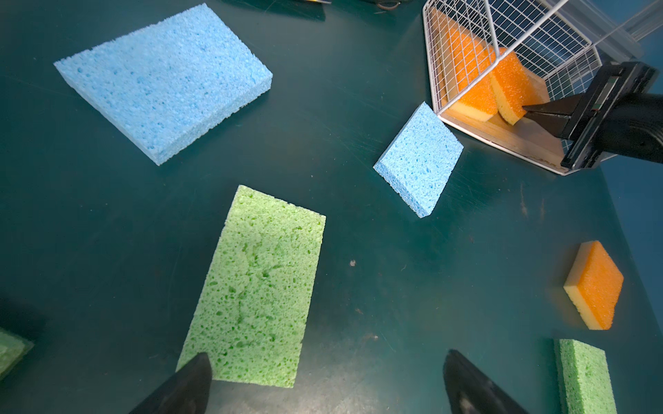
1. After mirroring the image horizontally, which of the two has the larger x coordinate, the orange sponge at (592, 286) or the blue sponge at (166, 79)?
the blue sponge
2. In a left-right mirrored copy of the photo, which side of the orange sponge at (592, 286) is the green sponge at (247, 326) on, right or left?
right
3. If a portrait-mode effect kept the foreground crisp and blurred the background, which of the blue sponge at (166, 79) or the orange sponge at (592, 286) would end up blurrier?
the orange sponge
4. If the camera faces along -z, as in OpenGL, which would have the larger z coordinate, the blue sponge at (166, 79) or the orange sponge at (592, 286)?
the blue sponge
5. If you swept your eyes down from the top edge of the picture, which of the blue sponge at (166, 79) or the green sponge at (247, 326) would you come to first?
the blue sponge
